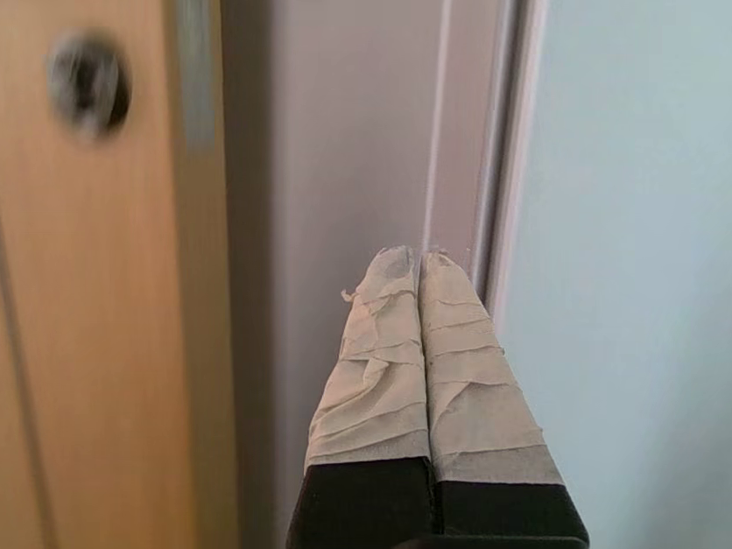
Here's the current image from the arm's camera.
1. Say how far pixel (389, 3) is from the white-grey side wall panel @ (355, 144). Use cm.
11.9
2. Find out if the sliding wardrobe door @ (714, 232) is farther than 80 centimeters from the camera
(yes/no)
no
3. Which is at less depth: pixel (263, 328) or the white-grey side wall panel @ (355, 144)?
white-grey side wall panel @ (355, 144)
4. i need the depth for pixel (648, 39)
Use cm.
48.7
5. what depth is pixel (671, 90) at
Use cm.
49.4
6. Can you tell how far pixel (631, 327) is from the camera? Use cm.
56.3
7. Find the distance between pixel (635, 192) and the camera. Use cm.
52.5
